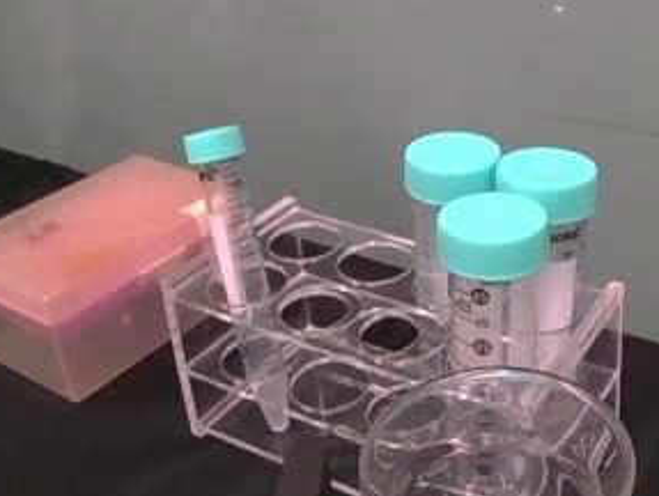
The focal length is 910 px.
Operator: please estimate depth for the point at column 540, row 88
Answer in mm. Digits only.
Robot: 690
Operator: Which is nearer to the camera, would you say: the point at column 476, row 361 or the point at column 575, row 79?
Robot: point at column 476, row 361
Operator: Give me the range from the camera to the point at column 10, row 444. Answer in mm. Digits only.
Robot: 397
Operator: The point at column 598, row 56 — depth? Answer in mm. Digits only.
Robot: 645
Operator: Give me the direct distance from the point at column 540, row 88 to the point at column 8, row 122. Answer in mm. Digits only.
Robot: 767
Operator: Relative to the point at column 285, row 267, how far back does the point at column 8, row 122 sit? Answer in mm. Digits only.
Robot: 834
